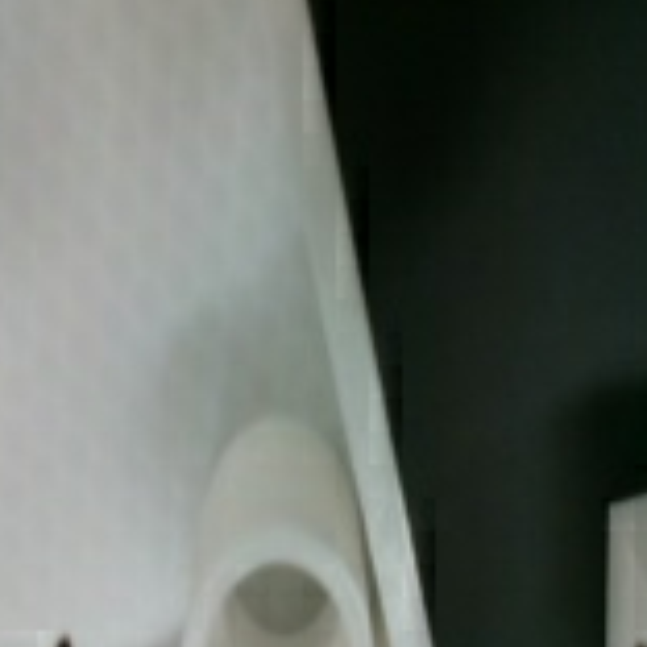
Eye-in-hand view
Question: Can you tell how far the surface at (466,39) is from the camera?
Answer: Roughly 123mm.

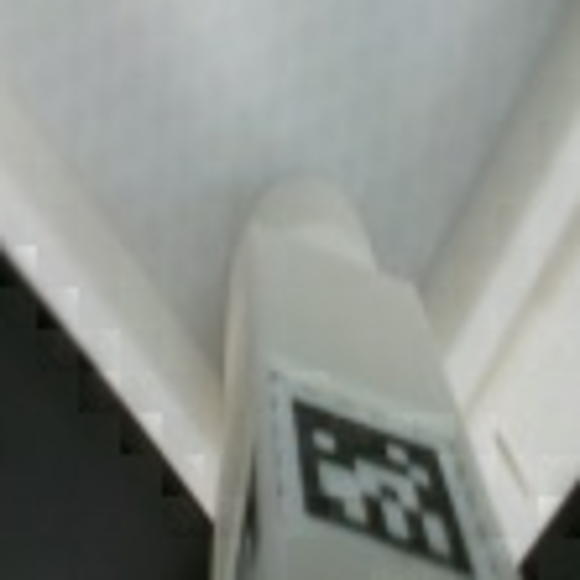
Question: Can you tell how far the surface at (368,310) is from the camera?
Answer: Roughly 132mm.

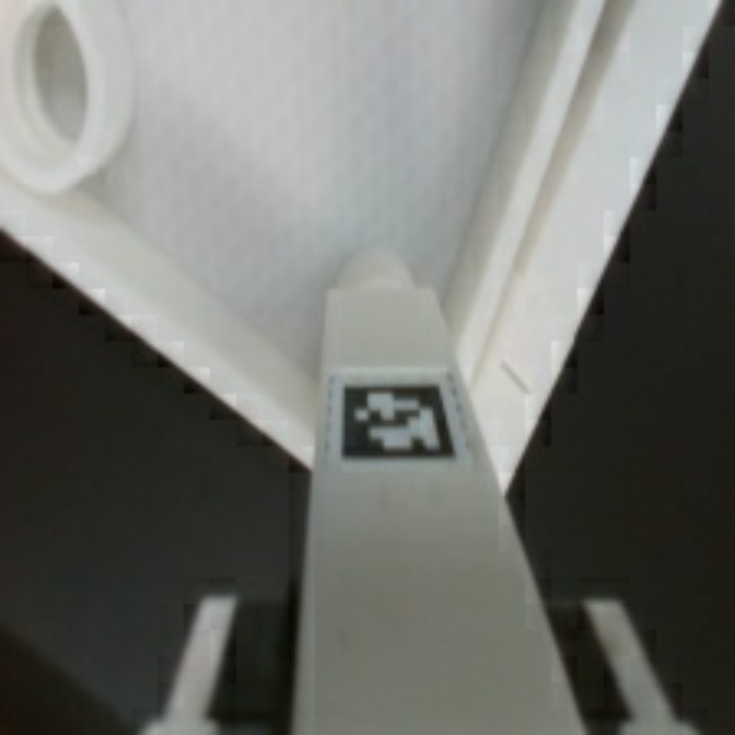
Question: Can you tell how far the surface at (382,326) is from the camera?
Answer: Roughly 116mm.

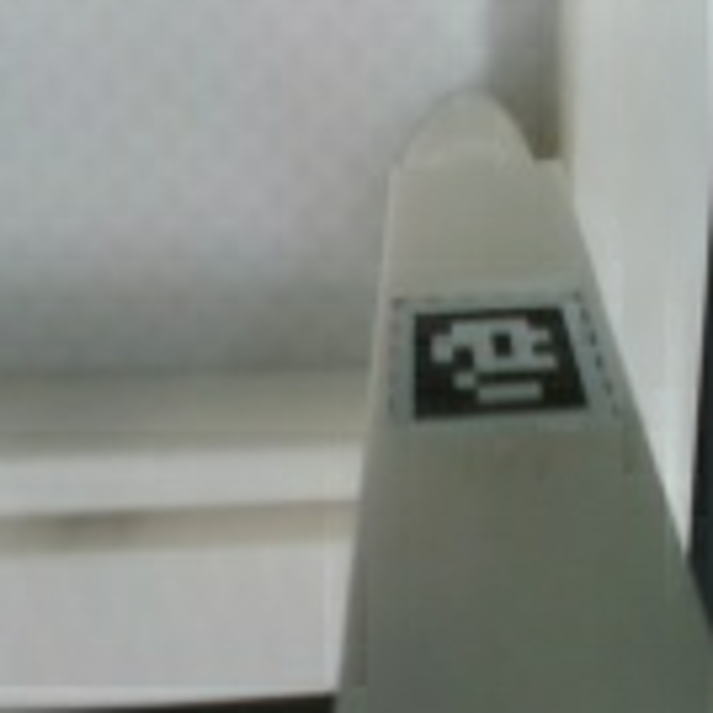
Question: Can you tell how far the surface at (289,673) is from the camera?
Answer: Roughly 178mm.

